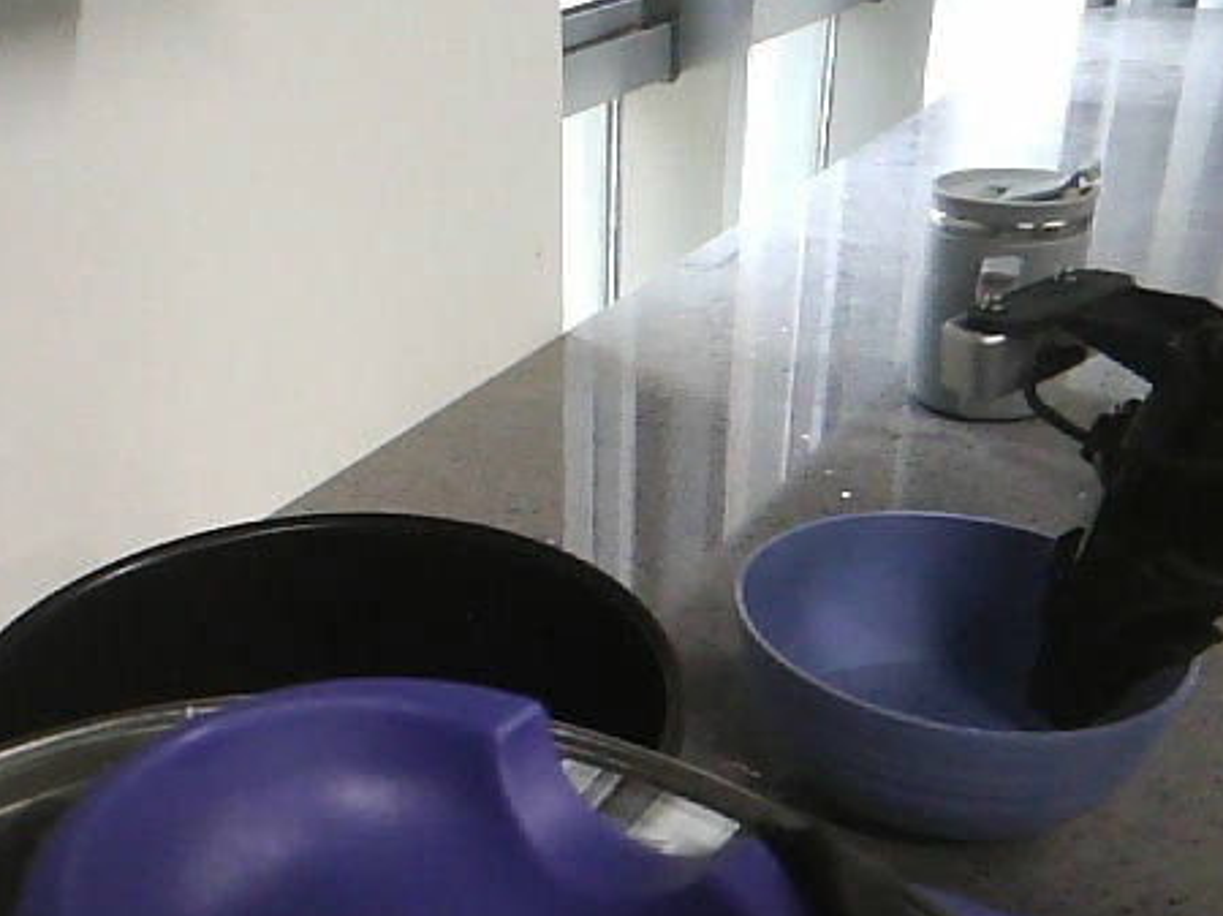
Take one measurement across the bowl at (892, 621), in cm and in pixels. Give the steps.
True size ≈ 13.9 cm
Edges: (787, 533), (1094, 805)
Size in pixels = √((1094 - 787)² + (805 - 533)²) = 410 px
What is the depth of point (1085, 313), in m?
0.434
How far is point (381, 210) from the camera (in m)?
0.721
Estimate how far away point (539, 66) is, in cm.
82.5
